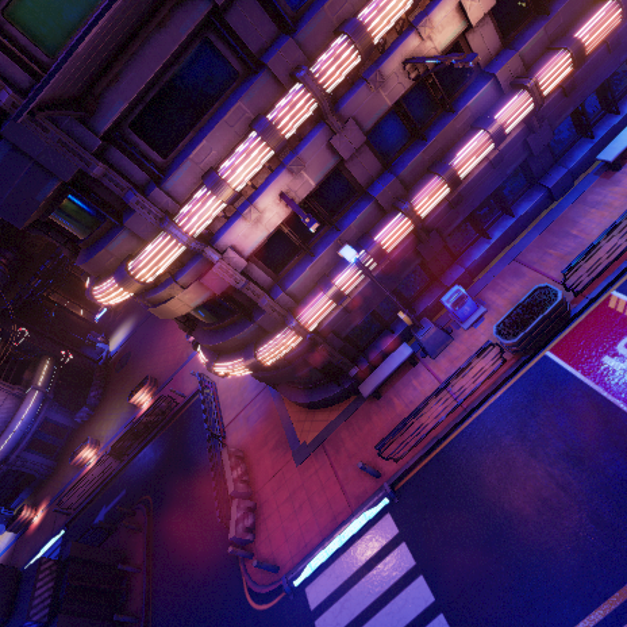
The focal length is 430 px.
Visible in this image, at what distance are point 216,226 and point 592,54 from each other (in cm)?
1306

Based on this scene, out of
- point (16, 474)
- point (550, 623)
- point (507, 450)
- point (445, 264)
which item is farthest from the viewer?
point (16, 474)

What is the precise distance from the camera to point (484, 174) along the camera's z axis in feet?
46.9

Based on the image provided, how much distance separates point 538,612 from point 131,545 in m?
19.3

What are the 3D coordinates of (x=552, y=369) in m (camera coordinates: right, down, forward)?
(7.06, 1.66, 12.30)

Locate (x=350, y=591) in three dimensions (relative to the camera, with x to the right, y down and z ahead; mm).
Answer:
(1142, 8341, 12682)

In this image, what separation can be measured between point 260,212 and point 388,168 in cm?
445

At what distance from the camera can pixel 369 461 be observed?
48.2 ft

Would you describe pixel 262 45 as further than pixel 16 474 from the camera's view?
No

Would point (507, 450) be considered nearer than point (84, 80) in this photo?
No

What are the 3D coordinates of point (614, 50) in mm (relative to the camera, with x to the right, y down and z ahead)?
(9660, -8405, 13531)

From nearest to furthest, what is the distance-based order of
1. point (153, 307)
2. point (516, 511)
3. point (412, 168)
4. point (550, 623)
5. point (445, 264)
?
1. point (550, 623)
2. point (516, 511)
3. point (412, 168)
4. point (153, 307)
5. point (445, 264)

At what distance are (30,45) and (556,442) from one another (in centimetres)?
1583

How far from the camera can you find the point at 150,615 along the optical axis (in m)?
18.1

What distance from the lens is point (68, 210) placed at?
12.4m

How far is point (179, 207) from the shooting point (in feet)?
39.1

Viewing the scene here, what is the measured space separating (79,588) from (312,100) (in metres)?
21.3

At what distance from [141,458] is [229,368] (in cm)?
1530

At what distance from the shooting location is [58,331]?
142 ft

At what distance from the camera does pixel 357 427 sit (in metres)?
15.9

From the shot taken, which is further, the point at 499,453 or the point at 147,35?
the point at 499,453

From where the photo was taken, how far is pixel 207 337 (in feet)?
52.5

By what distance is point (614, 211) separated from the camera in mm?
13681
